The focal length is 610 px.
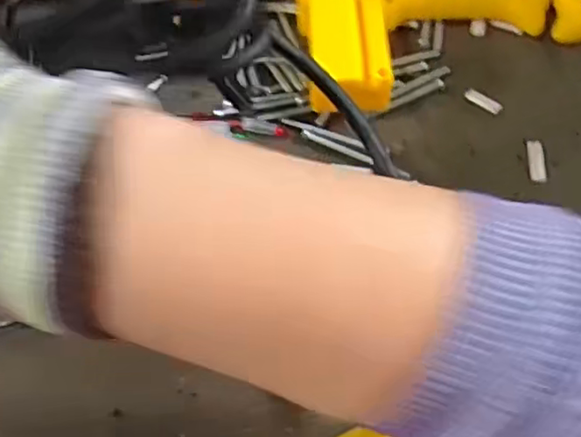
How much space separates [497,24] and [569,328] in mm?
292

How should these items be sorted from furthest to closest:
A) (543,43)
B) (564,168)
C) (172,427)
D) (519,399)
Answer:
(543,43) > (564,168) > (172,427) > (519,399)

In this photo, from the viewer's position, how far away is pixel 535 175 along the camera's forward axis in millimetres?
323

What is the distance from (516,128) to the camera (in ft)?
1.103

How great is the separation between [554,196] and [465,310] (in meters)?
0.218

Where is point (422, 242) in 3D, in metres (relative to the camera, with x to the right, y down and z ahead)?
(0.030, 0.005, 0.135)

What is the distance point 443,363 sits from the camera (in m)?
0.131

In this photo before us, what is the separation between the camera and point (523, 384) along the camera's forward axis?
0.128m

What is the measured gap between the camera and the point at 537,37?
36.6 centimetres

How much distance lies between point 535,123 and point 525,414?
0.800 feet

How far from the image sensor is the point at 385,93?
32.5 centimetres

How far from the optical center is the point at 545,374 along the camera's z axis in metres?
0.127

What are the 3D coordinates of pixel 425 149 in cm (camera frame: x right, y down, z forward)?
(7.5, -3.8, 33.7)

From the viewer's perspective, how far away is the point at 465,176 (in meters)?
0.326

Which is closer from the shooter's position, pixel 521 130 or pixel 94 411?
pixel 94 411

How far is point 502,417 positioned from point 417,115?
240mm

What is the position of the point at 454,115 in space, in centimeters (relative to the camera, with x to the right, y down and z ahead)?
(9.3, -5.8, 34.6)

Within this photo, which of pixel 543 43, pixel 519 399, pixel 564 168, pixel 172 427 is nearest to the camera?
pixel 519 399

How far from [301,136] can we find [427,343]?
0.221 meters

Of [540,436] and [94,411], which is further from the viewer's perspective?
[94,411]

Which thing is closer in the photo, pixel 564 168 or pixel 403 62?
pixel 564 168

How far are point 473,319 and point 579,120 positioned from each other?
25.1 centimetres

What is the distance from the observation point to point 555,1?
1.227 ft
